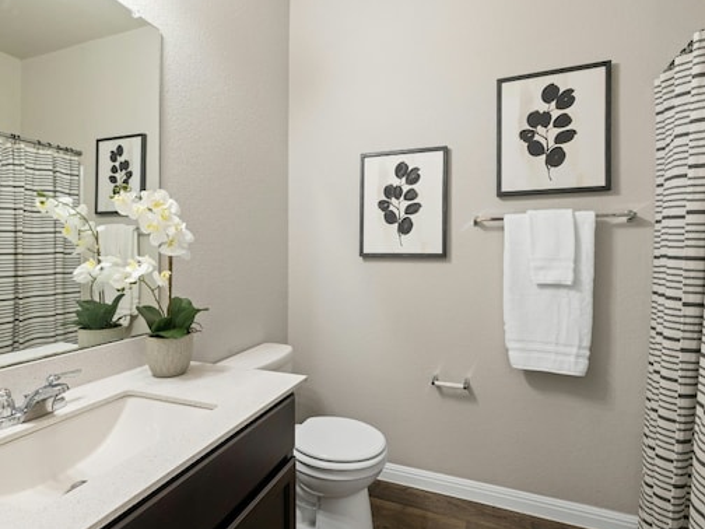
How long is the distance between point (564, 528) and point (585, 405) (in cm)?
54

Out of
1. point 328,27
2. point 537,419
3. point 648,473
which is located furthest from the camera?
point 328,27

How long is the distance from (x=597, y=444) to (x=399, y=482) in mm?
941

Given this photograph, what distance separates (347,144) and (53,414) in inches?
66.0

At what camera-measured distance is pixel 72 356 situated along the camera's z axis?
108 centimetres

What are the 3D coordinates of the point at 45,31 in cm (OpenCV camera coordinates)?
(-84, -64, 105)

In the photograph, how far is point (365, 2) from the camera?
2.03 metres

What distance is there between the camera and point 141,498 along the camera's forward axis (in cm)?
65

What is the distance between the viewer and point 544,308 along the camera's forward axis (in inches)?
67.2

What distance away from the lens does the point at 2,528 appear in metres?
0.53

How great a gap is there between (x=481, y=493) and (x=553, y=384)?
2.07 feet

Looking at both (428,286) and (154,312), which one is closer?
(154,312)

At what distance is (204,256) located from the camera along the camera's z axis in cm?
159

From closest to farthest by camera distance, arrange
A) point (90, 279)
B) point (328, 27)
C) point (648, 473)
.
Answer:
point (90, 279) < point (648, 473) < point (328, 27)

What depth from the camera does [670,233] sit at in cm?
132

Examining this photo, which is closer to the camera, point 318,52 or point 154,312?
point 154,312

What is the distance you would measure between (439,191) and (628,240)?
2.66 feet

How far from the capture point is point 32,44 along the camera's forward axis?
102cm

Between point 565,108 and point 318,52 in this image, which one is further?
point 318,52

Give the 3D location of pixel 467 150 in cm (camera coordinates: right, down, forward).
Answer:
(55, -54, 186)

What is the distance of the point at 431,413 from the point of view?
77.5 inches

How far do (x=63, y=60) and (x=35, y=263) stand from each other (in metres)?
0.57

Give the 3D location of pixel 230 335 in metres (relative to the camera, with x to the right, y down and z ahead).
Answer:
(-0.55, 0.32, 1.74)
